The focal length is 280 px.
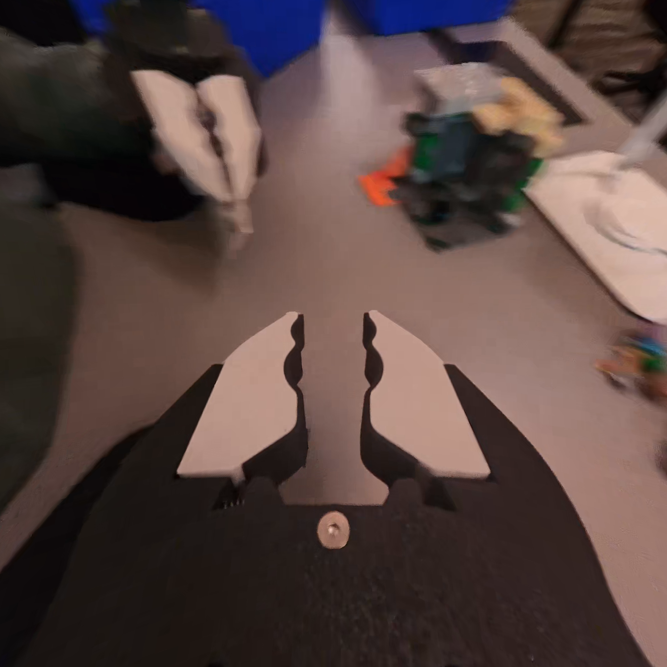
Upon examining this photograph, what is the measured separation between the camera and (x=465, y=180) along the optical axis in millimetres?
326

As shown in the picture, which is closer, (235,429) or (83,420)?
(235,429)

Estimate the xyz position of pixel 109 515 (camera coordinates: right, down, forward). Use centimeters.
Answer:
(-4.4, 3.6, 5.5)

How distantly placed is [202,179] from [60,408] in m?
0.202

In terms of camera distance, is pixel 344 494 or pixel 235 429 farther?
pixel 344 494

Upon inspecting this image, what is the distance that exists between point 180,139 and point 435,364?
19.7 cm

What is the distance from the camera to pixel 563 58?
200.8 centimetres

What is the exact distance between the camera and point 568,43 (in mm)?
2121

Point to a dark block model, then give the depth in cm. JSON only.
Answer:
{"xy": [465, 169], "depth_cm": 32.1}

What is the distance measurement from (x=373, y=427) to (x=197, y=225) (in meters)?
0.304

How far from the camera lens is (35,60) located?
23.7 centimetres

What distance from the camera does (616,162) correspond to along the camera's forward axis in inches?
13.00

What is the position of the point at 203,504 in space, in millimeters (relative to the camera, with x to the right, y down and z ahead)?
(-26, 35, 57)

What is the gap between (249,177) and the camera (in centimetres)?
18.6

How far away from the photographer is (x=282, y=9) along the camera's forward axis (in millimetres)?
380

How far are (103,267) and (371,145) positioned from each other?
0.339m

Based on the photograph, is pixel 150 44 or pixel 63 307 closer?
pixel 150 44

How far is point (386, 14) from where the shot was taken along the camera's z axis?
18.41 inches
